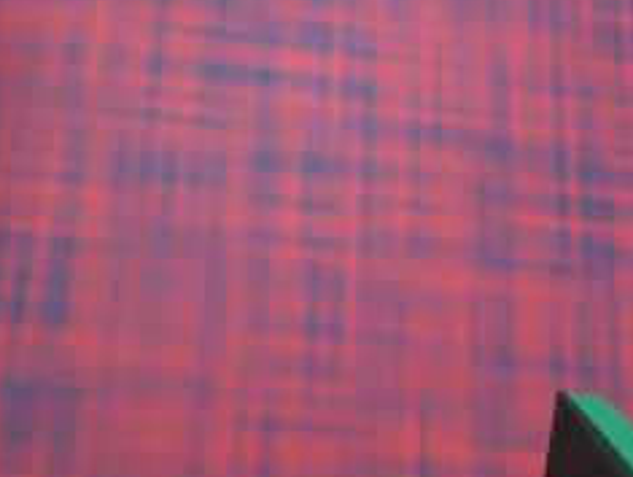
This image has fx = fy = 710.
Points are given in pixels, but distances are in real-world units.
What distance separates the point at x=168, y=297 from the point at x=545, y=319? Tell me briefly.
Straight line: 8.1 centimeters.
Please report the distance between the lens and the point at x=321, y=429. Tell me briefly.
I'd estimate 14.3 centimeters.
I need to know: is the point at x=343, y=184 over 36 centimeters from the camera? Answer yes or no.
No
